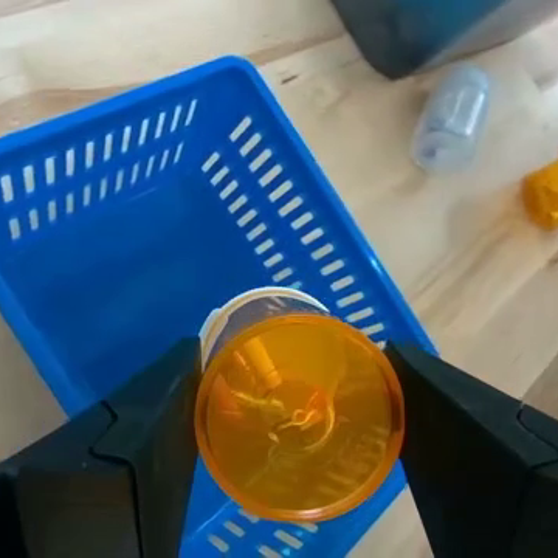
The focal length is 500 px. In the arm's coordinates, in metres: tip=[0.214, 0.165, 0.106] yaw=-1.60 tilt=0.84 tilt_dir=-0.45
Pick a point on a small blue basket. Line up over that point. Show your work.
Small blue basket: pixel (135, 233)
Where the gripper would land: (293, 371)
Gap right in the picture ≈ -0.021 m
Gap up in the picture ≈ 0.072 m
Picture right, in the arm's axes = (cos(yaw), sin(yaw)) = (cos(-1.60), sin(-1.60)) = (-0.029, -1.000)
Picture up, in the arm's axes = (-sin(yaw), cos(yaw)) = (1.000, -0.029)
Move = gap right × picture right + gap up × picture up = -0.021 × (-0.029, -1.000) + 0.072 × (1.000, -0.029) = (0.073, 0.019) m
New position = tip + move = (0.214, 0.165) + (0.073, 0.019) = (0.287, 0.184) m
Distance to move = √(0.073² + 0.019²) = 0.075 m
Lined up already (within 0.02 m)? 0.075 ≥ 0.02, so no
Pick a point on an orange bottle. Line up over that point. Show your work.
Orange bottle: pixel (298, 411)
Where the gripper would land: (293, 371)
Gap right in the picture ≈ -0.007 m
Gap up in the picture ≈ -0.011 m
Picture right, in the arm's axes = (cos(yaw), sin(yaw)) = (cos(-1.60), sin(-1.60)) = (-0.029, -1.000)
Picture up, in the arm's axes = (-sin(yaw), cos(yaw)) = (1.000, -0.029)
Move = gap right × picture right + gap up × picture up = -0.007 × (-0.029, -1.000) + (-0.011) × (1.000, -0.029) = (-0.011, 0.007) m
New position = tip + move = (0.214, 0.165) + (-0.011, 0.007) = (0.203, 0.172) m
Distance to move = √((-0.011)² + 0.007²) = 0.013 m
Lined up already (within 0.02 m)? 0.013 < 0.02, so yes
